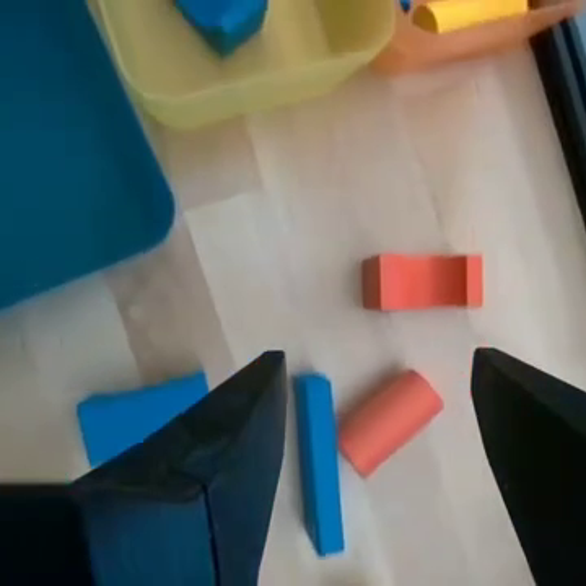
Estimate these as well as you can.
1. If we keep only the pixel columns to the left of the orange arch seen at (420, 280)'s center, is the blue bar seen at (318, 464)'s center kept?
Yes
2. If the picture were flipped upside down, would the orange arch seen at (420, 280) be below the blue bar seen at (318, 464)?
Yes
3. Trimming a strip off just one side edge, which side, left or right, would you crop to cut out the orange arch seen at (420, 280) but keep the blue bar seen at (318, 464)?
Right
